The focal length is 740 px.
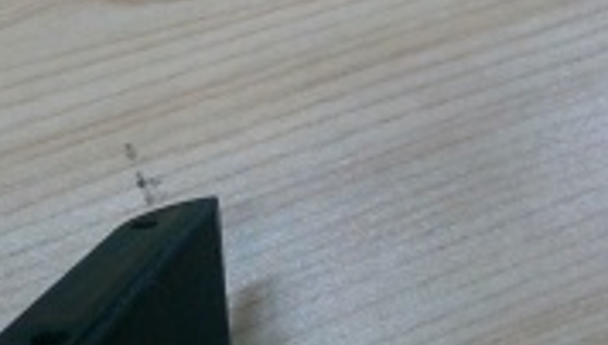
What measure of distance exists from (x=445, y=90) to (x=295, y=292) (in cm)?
4.1

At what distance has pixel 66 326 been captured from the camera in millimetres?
65

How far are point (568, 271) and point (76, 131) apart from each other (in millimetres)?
80

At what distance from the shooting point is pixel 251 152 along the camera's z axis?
11.9 cm

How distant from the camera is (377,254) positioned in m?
0.108

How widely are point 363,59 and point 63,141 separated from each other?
0.050m

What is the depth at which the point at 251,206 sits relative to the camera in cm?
11.5

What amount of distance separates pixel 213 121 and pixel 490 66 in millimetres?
46

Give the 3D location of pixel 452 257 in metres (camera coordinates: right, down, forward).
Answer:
(0.022, 0.012, 0.106)

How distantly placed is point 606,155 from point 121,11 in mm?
85

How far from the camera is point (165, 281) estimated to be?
0.251ft

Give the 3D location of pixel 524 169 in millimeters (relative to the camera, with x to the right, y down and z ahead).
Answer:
(34, -1, 111)

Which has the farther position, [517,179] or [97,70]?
[97,70]

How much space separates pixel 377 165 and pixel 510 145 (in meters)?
0.021

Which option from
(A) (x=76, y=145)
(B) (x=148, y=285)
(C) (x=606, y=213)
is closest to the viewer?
(B) (x=148, y=285)

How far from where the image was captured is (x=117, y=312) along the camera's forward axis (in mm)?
68

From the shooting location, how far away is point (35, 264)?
0.116m

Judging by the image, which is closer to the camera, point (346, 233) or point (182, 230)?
point (182, 230)

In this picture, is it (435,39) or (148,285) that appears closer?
(148,285)

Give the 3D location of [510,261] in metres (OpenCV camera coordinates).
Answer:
(0.030, 0.013, 0.104)

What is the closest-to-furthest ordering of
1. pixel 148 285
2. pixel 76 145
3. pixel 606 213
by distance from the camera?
pixel 148 285, pixel 606 213, pixel 76 145

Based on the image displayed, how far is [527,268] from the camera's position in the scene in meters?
0.103

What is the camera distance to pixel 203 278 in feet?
0.281
